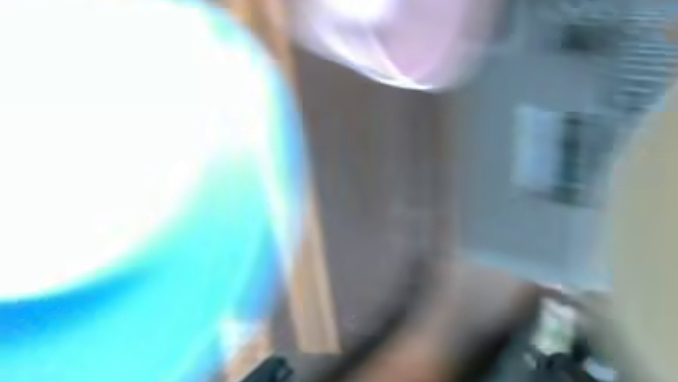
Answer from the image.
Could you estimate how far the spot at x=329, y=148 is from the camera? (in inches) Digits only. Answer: 10.6
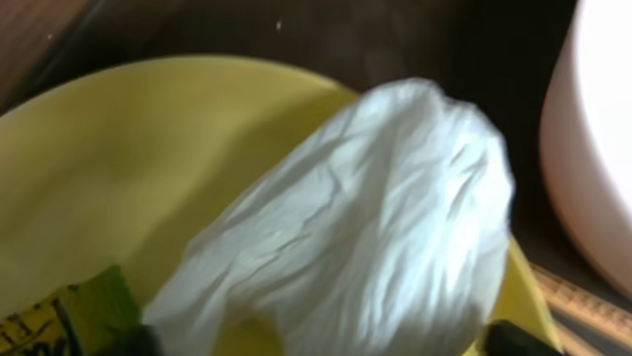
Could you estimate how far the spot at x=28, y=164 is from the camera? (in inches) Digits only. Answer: 5.0
